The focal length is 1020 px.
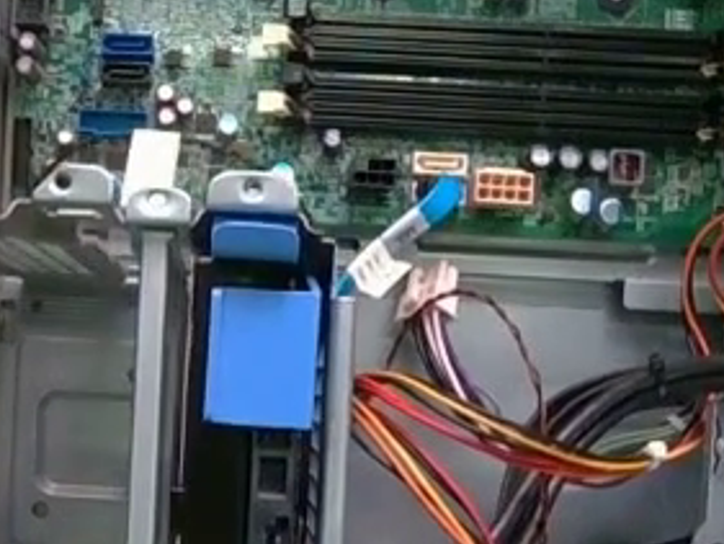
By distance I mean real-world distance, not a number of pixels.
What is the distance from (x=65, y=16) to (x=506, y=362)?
18.5 cm

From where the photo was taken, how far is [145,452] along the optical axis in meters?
0.191

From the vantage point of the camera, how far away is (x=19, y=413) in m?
0.332

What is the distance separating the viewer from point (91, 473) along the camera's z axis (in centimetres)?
33.4

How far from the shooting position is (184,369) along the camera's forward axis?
199mm

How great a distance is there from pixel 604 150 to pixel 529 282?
47 millimetres

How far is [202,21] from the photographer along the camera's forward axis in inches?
13.29

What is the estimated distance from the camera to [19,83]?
32.7 cm

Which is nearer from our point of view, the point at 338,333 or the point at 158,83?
the point at 338,333

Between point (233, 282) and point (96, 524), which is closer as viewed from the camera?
point (233, 282)

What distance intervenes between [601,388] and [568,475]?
3.6 cm

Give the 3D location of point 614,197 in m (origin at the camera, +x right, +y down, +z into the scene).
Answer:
(0.080, -0.023, 0.352)

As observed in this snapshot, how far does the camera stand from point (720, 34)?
13.73 inches

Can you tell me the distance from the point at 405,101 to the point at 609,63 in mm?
66

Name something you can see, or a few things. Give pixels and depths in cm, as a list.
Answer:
- disk (261, 362): 19.3 cm

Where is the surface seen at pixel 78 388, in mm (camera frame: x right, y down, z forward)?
(-96, 39, 336)

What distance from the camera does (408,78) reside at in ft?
1.123
